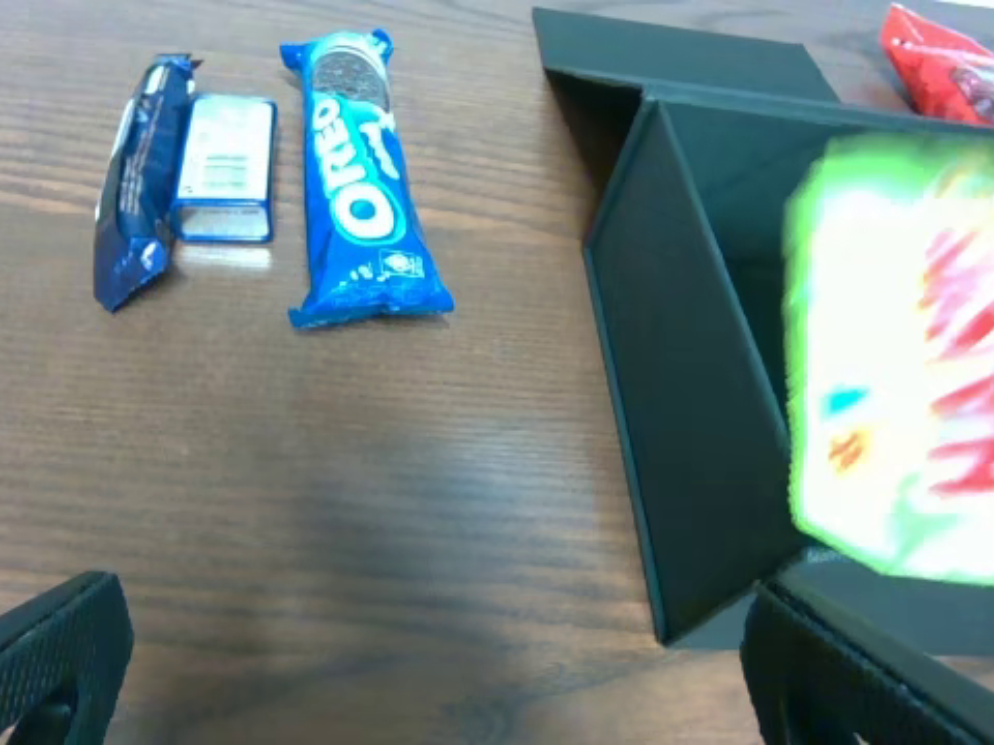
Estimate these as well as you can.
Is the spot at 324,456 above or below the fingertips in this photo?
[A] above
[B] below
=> [A]
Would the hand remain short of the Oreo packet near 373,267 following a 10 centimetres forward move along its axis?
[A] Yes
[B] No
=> [A]
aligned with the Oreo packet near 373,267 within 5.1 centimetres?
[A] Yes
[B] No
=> [A]
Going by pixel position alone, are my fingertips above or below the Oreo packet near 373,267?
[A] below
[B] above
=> [A]
